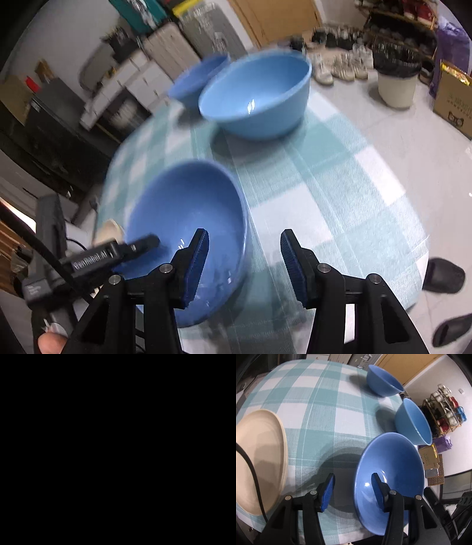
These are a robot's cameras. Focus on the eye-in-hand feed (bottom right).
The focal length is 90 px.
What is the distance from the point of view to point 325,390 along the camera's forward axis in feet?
0.727

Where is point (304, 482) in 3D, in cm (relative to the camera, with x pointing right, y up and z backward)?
(-9.3, -6.0, -14.8)

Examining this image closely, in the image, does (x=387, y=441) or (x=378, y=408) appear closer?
(x=387, y=441)

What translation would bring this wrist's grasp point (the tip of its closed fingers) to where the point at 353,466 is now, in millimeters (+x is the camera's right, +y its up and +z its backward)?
(2, 1, -66)

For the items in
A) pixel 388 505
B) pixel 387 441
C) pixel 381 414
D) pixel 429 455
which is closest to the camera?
pixel 388 505

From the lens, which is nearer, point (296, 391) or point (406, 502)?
point (406, 502)

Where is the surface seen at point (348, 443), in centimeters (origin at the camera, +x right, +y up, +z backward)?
(-1.0, 1.9, -20.6)

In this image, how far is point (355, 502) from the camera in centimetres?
9.5

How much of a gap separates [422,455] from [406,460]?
118.1cm

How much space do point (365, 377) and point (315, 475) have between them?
0.461m

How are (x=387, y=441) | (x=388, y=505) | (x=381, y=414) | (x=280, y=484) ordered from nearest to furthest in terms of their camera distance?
(x=388, y=505) → (x=280, y=484) → (x=387, y=441) → (x=381, y=414)

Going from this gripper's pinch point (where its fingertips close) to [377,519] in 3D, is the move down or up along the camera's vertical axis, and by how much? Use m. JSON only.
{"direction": "down", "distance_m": 0.085}

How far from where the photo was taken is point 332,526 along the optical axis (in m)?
0.140

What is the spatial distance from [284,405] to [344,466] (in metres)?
0.222

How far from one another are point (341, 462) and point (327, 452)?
0.036 m

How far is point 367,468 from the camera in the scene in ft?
0.577

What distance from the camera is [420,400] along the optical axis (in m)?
1.295

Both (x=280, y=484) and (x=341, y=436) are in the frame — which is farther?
(x=341, y=436)

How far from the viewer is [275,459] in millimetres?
122

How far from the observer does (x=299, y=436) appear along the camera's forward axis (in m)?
0.166

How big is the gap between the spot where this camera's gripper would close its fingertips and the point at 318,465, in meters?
0.077

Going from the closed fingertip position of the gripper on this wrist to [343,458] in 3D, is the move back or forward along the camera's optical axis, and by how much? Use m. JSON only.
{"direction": "forward", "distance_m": 0.061}

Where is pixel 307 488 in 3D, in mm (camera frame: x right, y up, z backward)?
(-87, -72, -147)

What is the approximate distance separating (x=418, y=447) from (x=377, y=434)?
50.72 inches

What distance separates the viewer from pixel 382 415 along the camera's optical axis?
0.283 m

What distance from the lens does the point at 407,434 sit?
23.0 cm

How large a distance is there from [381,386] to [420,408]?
1.535 m
